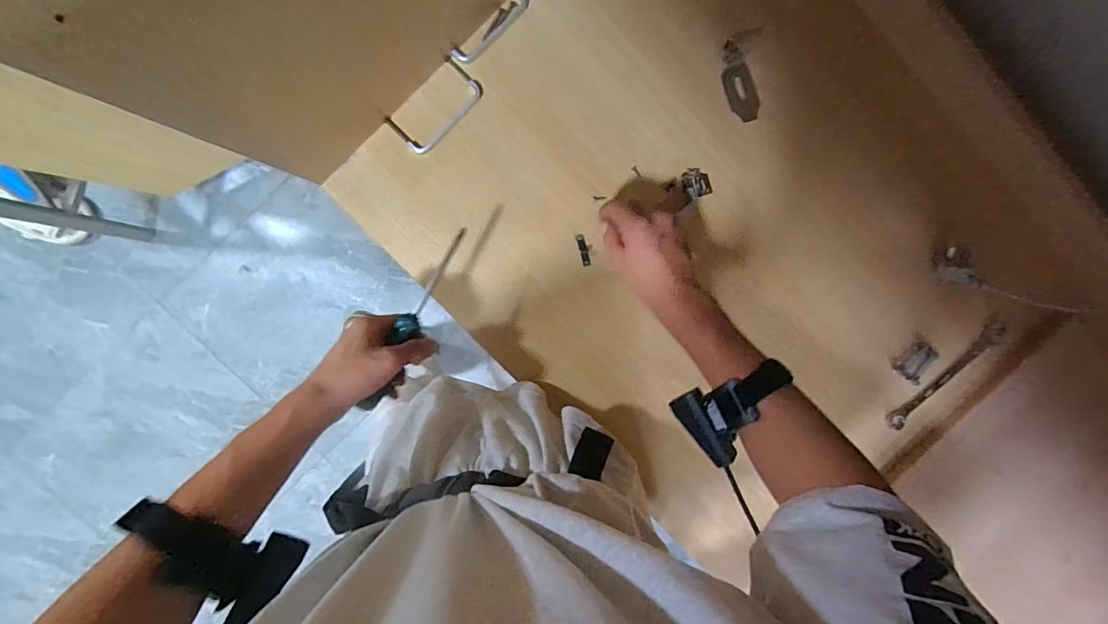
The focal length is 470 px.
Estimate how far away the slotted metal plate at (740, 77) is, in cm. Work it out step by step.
Edge pixels: (737, 33), (744, 123)
Physical size ≈ 10.2 cm
Apparent size = sqrt((744 - 737)^2 + (123 - 33)^2) = 90 px
Depth = focal length * physical size / apparent size = 470 * 10.2 / 90 = 53.3 cm
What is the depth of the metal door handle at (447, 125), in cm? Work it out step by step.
Edge pixels: (401, 141), (469, 74)
Physical size ≈ 10.6 cm
Apparent size = sqrt((469 - 401)^2 + (141 - 74)^2) = 95 px
Depth = focal length * physical size / apparent size = 470 * 10.6 / 95 = 52.4 cm
